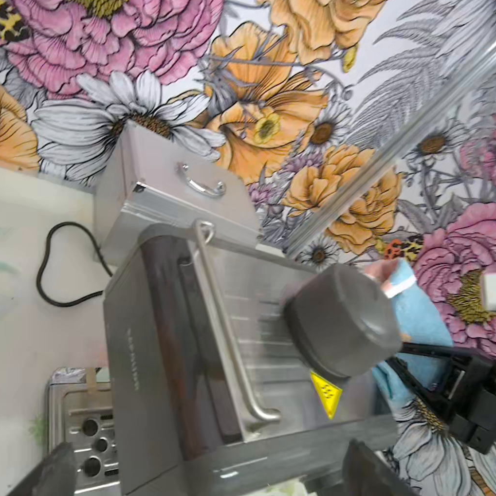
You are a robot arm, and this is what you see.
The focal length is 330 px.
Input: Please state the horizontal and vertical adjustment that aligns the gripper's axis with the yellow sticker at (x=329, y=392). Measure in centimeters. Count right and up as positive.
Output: (8.3, -8.7)
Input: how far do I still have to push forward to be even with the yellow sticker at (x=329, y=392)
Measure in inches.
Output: 4.4
